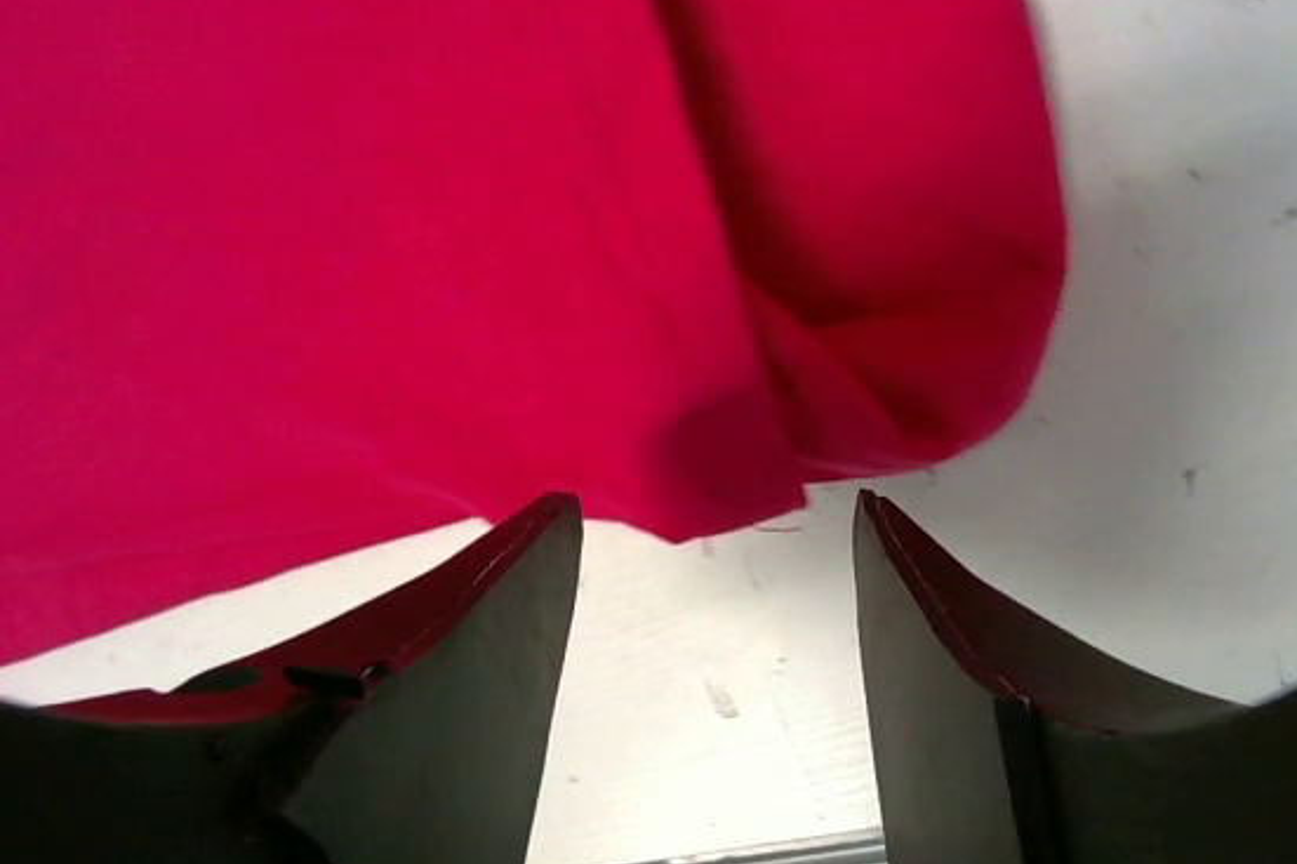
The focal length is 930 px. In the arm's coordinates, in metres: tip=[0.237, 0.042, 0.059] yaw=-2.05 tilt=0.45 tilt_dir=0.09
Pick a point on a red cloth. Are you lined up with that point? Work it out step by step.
Red cloth: at (457, 177)
Going straight down, the gripper lands at: (771, 409)
Offset right in the picture ≈ -0.065 m
Offset up in the picture ≈ 0.039 m
Picture right, in the arm's axes = (cos(yaw), sin(yaw)) = (cos(-2.05), sin(-2.05)) = (-0.461, -0.887)
Picture up, in the arm's axes = (-sin(yaw), cos(yaw)) = (0.887, -0.461)
Move = offset right × picture right + offset up × picture up = -0.065 × (-0.461, -0.887) + 0.039 × (0.887, -0.461) = (0.065, 0.040) m
New position = tip + move = (0.237, 0.042) + (0.065, 0.040) = (0.302, 0.082) m
Length of the move = √(0.065² + 0.040²) = 0.076 m
Lined up (within 0.02 m)? 0.076 ≥ 0.02, so no
